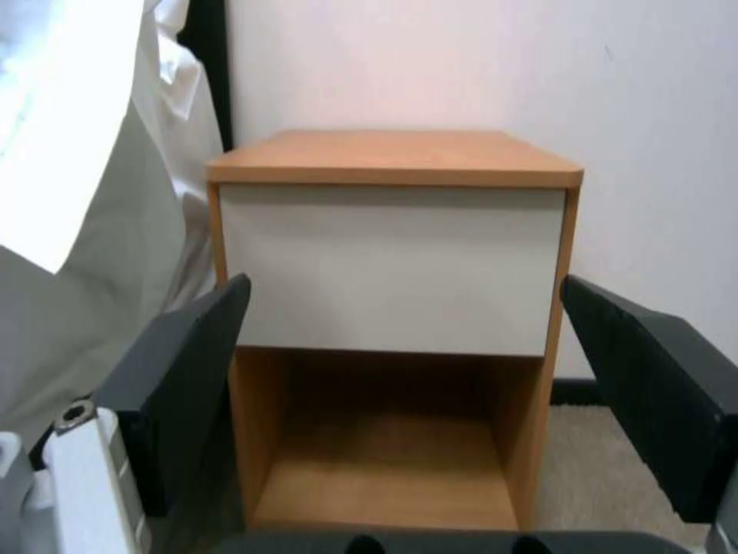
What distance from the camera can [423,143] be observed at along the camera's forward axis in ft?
1.726

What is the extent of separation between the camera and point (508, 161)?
0.386 m

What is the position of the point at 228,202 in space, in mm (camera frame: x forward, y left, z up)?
(406, 152, 60)

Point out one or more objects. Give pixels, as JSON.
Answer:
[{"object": "table", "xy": [392, 154]}]

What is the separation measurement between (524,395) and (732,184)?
20.81 inches

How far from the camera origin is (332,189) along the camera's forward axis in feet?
1.283

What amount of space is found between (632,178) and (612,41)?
0.603 feet

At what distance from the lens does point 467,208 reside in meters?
0.386

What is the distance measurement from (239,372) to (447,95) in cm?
48.6

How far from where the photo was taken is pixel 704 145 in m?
0.646

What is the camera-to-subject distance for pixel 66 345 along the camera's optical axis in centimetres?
24.9

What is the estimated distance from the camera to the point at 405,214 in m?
0.393

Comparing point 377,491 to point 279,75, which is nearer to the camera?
point 377,491

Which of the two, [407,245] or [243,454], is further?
[243,454]

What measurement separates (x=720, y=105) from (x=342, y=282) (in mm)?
699

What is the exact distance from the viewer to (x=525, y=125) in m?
0.663

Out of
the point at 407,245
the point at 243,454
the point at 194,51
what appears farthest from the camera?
the point at 194,51

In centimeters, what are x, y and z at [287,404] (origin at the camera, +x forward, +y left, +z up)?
(69.8, 15.0, -17.8)
